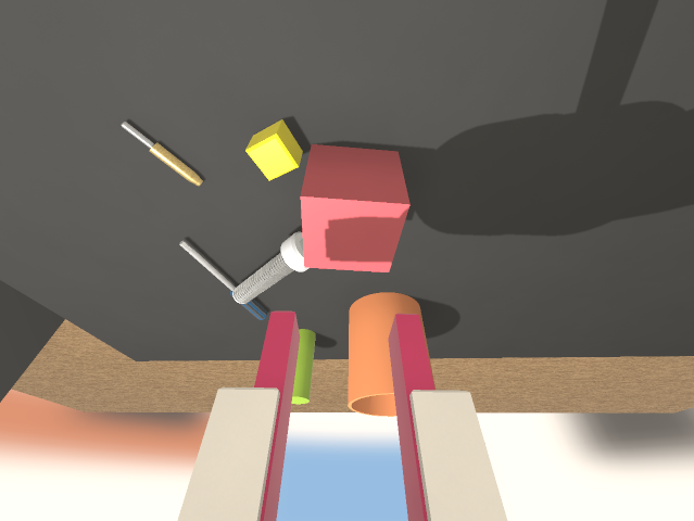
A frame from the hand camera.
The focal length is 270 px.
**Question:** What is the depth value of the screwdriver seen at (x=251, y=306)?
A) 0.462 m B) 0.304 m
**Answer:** B)

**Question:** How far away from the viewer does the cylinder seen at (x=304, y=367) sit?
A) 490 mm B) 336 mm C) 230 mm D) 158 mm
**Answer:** B)

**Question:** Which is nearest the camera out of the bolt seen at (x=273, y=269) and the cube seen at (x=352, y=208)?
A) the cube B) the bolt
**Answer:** A)

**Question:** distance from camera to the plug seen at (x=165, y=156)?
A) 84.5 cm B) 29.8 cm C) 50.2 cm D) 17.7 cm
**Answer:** D)

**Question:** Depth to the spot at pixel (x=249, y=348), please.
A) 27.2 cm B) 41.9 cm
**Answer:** B)

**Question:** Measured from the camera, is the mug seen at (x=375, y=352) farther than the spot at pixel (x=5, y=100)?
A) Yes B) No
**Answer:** A)

